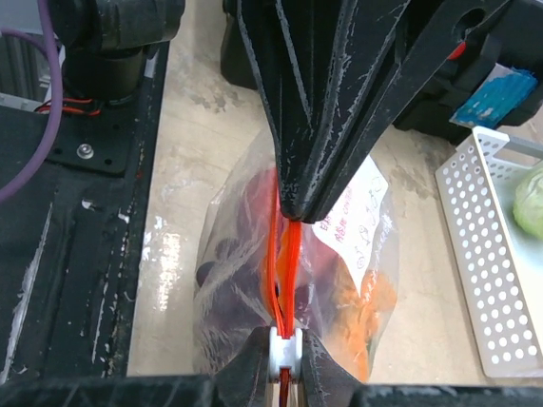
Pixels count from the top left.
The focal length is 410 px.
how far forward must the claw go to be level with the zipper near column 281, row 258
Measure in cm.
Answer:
1.4
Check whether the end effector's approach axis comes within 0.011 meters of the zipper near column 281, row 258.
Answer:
No.
